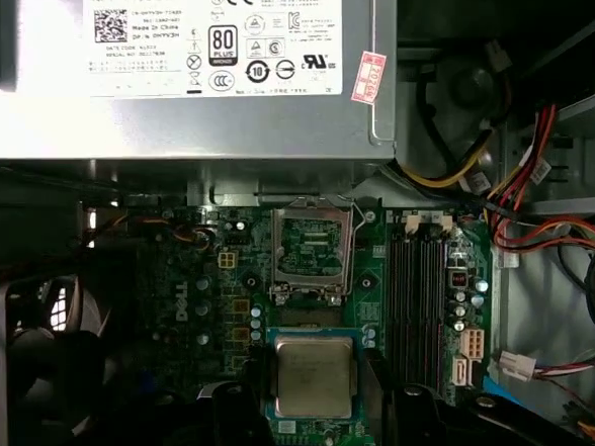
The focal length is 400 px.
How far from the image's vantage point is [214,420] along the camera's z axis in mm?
98

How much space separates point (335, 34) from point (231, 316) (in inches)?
7.55

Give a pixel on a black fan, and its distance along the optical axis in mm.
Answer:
(37,327), 145 mm

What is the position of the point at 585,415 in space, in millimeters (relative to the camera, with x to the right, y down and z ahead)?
(183, 122, 248)

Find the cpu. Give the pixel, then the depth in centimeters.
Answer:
(315, 377), 15.1 centimeters

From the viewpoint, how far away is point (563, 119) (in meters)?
0.217

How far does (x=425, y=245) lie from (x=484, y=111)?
0.100m

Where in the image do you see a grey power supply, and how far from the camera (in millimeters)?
[179,65], 121 millimeters

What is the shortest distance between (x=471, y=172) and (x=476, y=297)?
84 millimetres

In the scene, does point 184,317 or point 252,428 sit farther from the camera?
point 184,317

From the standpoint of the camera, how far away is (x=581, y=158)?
0.262m

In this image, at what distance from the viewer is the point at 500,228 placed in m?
0.232

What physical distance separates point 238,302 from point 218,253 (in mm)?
35

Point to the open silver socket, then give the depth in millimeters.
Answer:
(311, 248), 261 millimeters

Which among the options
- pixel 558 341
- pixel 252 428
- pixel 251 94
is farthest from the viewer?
pixel 558 341

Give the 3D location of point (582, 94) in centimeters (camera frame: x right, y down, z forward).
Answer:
(14.3, -6.5, 20.1)

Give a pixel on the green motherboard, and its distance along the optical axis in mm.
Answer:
[220,298], 262 mm

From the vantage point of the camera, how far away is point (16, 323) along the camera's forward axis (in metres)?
0.129

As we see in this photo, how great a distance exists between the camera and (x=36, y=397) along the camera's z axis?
0.147 meters

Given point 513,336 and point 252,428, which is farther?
point 513,336

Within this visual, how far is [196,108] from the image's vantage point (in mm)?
121

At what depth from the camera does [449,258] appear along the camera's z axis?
25.8 cm
